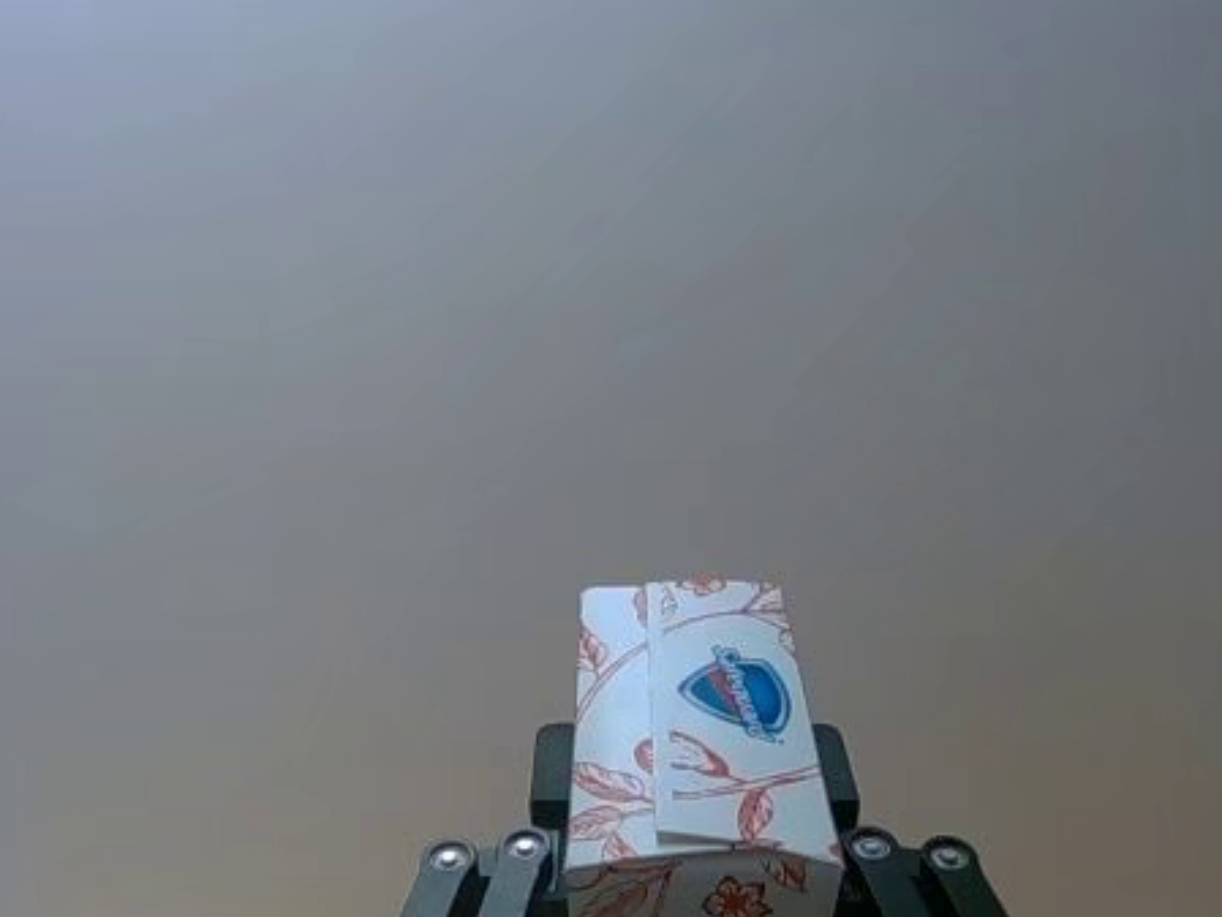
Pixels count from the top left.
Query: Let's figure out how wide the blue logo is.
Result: 14 mm
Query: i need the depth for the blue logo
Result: 157 mm
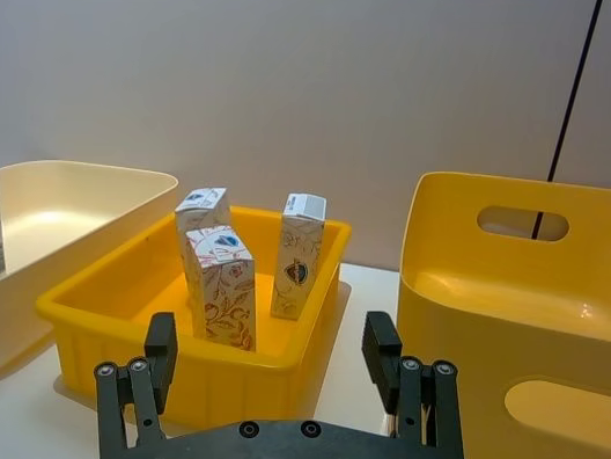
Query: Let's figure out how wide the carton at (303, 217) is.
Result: 34 mm
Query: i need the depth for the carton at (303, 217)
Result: 372 mm
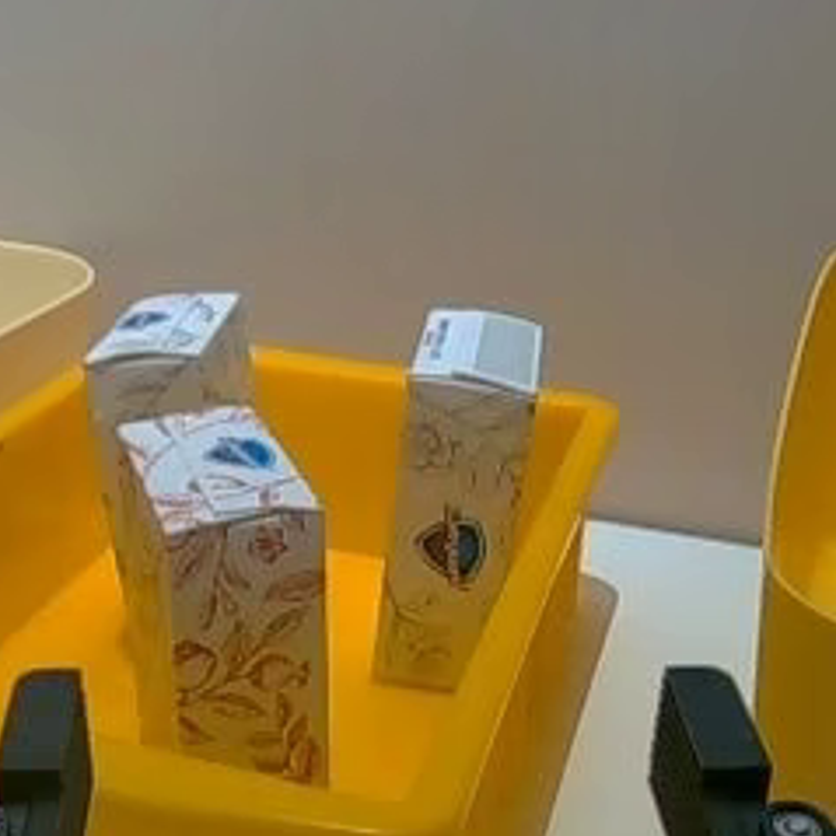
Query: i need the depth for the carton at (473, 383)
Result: 371 mm
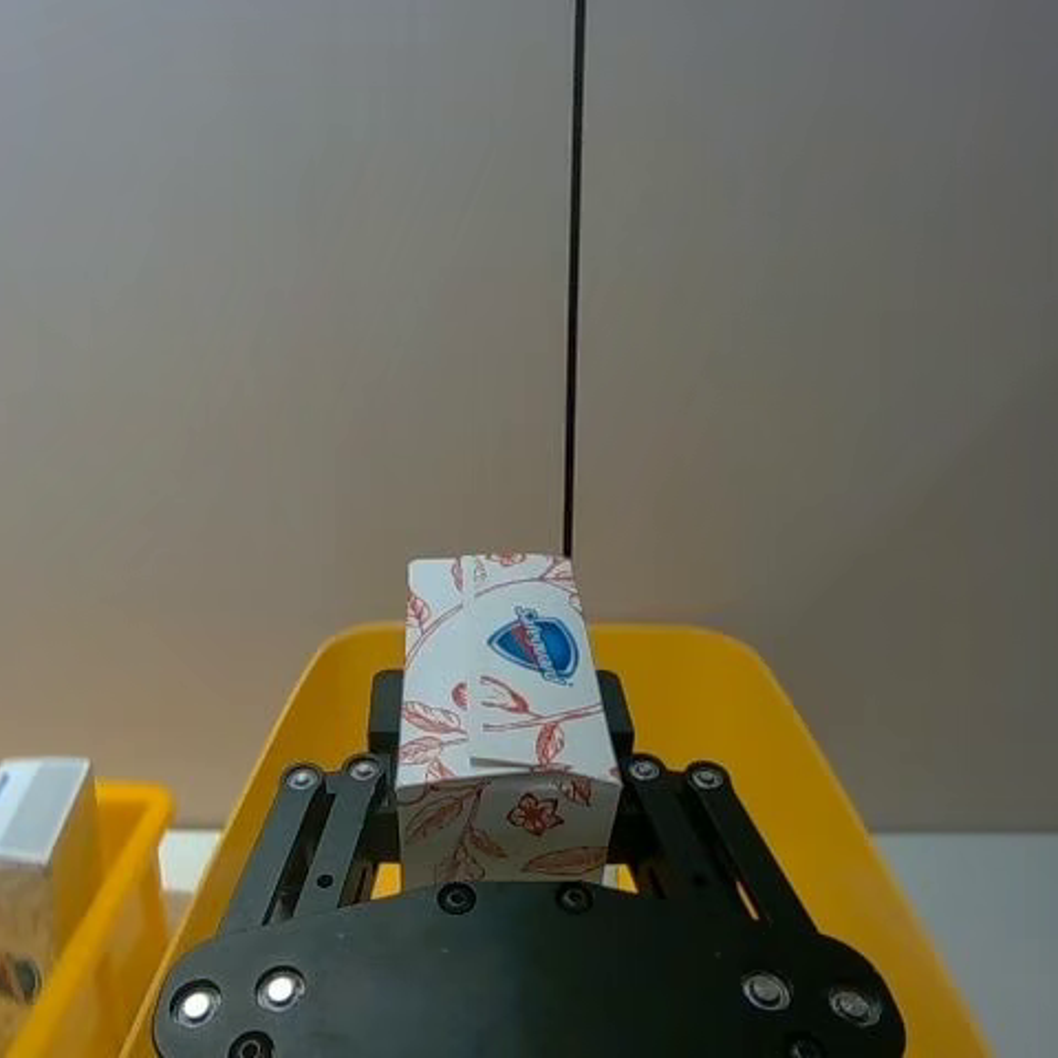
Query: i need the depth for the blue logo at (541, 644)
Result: 157 mm
